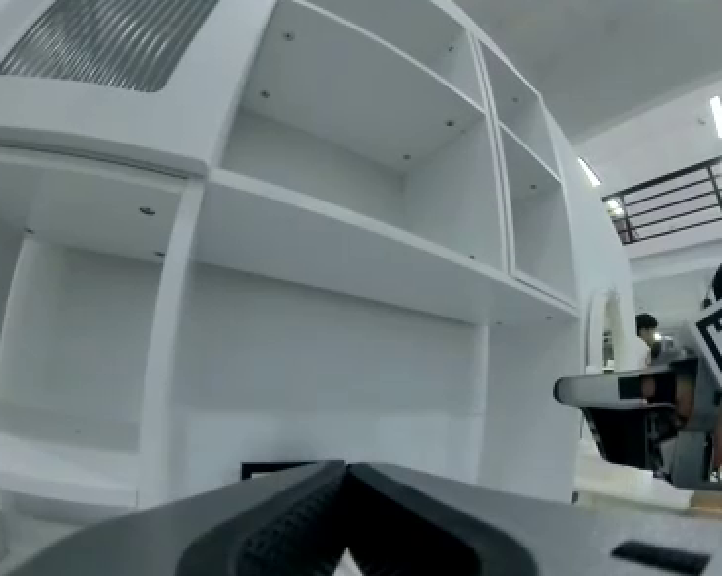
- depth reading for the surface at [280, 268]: 415 mm.
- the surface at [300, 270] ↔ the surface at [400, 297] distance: 203 mm.
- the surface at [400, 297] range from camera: 539 mm.
